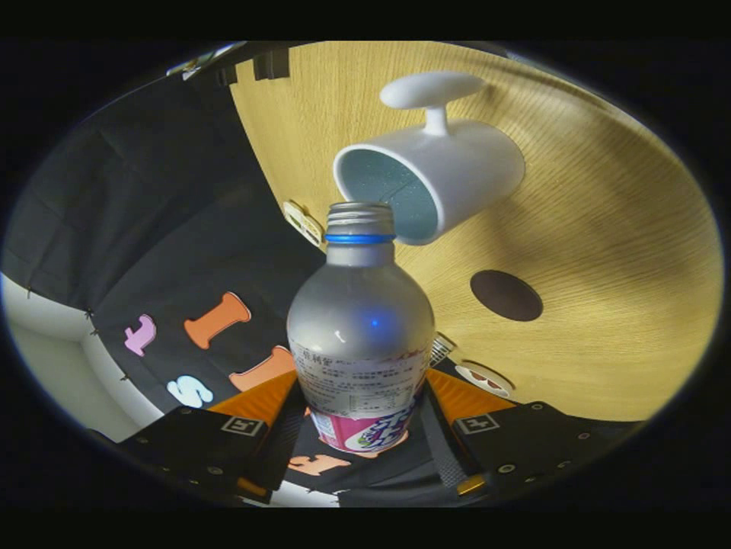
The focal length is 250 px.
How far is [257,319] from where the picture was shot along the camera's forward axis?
638mm

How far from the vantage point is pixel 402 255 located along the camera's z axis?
304mm

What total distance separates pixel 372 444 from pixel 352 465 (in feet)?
2.649

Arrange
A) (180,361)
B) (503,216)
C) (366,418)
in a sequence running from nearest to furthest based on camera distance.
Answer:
(366,418)
(503,216)
(180,361)

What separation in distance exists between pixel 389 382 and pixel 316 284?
5.3cm

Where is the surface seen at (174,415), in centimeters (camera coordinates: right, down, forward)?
(-7.5, 6.3, 6.0)

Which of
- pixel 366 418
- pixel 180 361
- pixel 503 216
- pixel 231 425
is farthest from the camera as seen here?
pixel 180 361

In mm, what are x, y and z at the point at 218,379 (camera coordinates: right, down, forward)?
(-427, 349, 577)

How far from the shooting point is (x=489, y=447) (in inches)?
2.06

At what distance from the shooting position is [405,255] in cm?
29.7

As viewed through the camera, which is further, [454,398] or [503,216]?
[503,216]

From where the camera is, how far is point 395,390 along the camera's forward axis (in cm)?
9.1

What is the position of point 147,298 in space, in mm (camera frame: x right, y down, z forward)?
(-686, 77, 560)

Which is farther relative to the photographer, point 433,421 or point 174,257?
point 174,257

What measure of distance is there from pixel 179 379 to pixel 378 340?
31.97 inches

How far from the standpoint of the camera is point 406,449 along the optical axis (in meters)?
0.650

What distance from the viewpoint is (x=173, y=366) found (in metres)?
0.547

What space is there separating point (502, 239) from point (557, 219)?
2.07 inches

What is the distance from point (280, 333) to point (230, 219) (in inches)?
16.37

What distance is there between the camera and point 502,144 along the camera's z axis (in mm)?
90

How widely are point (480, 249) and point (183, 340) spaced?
777mm

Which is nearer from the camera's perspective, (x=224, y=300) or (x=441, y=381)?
(x=441, y=381)

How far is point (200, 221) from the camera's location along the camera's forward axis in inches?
24.15
